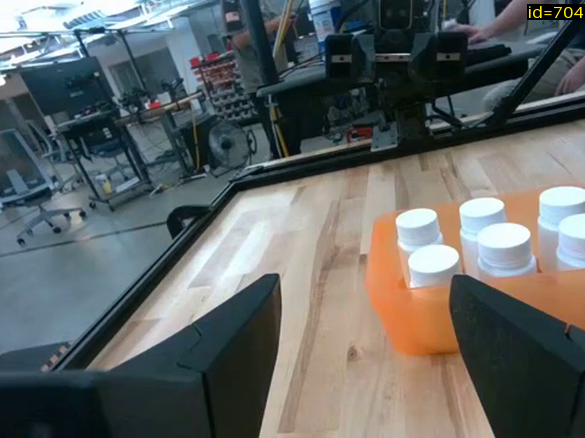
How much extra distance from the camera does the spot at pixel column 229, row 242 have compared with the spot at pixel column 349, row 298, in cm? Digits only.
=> 20.9
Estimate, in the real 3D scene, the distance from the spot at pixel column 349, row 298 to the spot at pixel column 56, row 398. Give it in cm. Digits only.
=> 36.0
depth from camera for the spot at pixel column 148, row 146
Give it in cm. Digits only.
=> 389.0
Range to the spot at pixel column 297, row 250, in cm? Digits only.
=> 49.8
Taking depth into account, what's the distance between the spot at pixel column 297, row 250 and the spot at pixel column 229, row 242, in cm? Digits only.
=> 13.6
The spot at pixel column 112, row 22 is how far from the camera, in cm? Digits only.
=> 412.0
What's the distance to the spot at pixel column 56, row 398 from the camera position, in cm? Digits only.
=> 3.7
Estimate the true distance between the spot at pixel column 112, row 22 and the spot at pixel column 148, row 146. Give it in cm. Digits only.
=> 136.5
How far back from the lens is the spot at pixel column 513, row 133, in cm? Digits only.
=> 64.3
